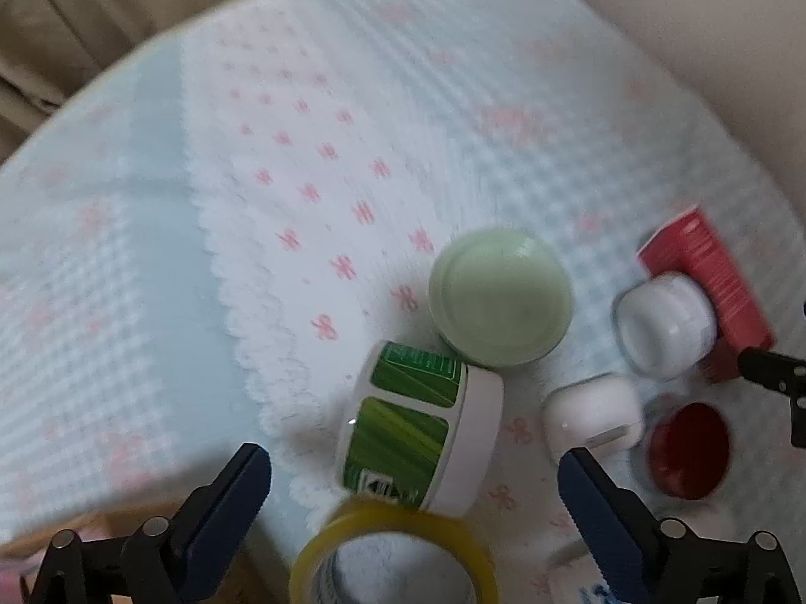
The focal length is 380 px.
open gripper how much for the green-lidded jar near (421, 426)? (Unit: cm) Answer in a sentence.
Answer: A grasp on the green-lidded jar near (421, 426) requires a jaw opening of about 5.8 centimeters.
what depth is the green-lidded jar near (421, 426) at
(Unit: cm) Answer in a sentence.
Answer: Looking through the camera, the green-lidded jar near (421, 426) is about 13.7 centimeters away.
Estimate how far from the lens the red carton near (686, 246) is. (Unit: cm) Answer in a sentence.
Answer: The estimated depth of the red carton near (686, 246) from the camera is 17.3 centimeters.
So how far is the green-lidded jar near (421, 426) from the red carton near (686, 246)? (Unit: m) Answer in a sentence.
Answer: Measured point to point, the green-lidded jar near (421, 426) and the red carton near (686, 246) are 0.182 meters apart.
